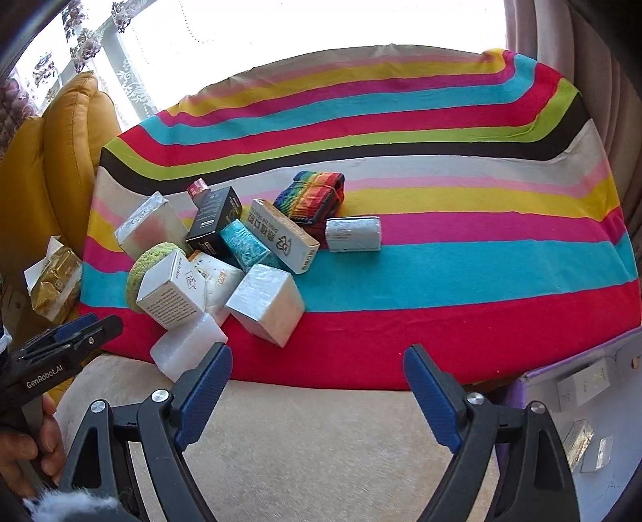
### So is the spot at pixel 411,223 further from the camera than 9 cm, would you say? Write 1 for yes and 0 for no.
1

### In terms of distance from the camera, does the striped desk near 441,257 exceed the spot at pixel 290,77? Write 1 for yes and 0 for no.
0

### Checking: how far is the spot at pixel 146,342 from my camera right now?
approx. 21.6 cm

### depth of the spot at pixel 156,173
approx. 40.1 cm

### Would the spot at pixel 452,304 be more than 7.7 cm from the camera in this shot? Write 1 for yes and 0 for no.
1

### Estimate, in the real 3D scene, the distance from the striped desk near 441,257 to the spot at pixel 156,173.
approx. 52.6 cm

### The spot at pixel 285,234: more than 30 cm from the lens or not? Write 1 for yes and 0 for no.
0

